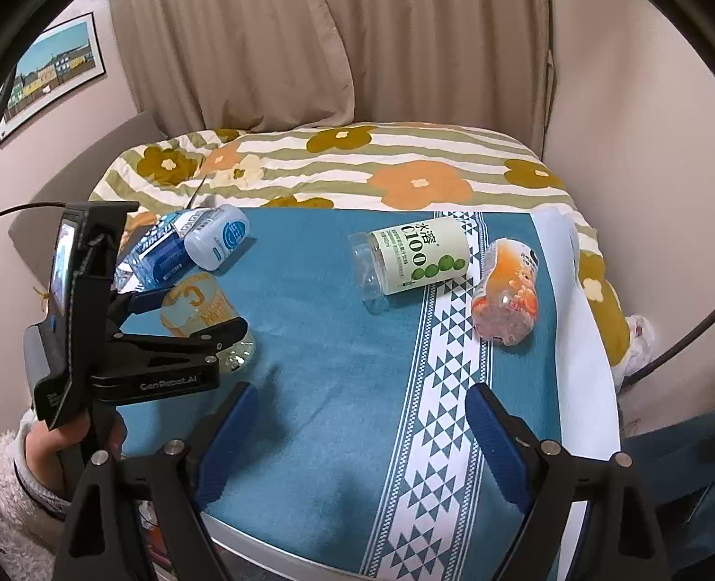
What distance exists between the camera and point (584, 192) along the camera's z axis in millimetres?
760

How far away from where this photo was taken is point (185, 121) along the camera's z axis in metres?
1.27

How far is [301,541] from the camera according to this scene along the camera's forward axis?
0.488ft

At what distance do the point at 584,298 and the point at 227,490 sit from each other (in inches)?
13.07

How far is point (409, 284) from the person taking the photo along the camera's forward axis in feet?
0.86

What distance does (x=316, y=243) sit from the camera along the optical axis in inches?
14.05

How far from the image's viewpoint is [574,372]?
162 millimetres

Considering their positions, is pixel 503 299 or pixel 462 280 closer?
pixel 503 299

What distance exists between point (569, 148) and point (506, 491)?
1255 mm

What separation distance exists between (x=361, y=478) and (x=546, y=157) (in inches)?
56.16

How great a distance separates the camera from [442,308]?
0.891 ft

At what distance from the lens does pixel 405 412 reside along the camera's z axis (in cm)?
21.2

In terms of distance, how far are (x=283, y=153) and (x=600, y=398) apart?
1173mm

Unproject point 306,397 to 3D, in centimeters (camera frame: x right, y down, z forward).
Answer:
(-4.3, 8.9, 22.9)

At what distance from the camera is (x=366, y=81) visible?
43.83 inches

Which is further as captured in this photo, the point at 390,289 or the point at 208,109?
the point at 208,109

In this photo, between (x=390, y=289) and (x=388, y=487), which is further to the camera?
(x=390, y=289)

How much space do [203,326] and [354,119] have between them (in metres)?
1.35

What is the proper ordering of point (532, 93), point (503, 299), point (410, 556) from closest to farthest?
point (410, 556)
point (503, 299)
point (532, 93)

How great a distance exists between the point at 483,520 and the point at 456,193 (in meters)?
0.73

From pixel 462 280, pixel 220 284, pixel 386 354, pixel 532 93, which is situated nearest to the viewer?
pixel 386 354

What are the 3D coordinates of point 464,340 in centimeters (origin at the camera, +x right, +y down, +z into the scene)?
(9.6, 4.4, 24.6)

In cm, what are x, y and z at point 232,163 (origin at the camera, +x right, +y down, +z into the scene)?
(-52.8, -54.5, 107.2)
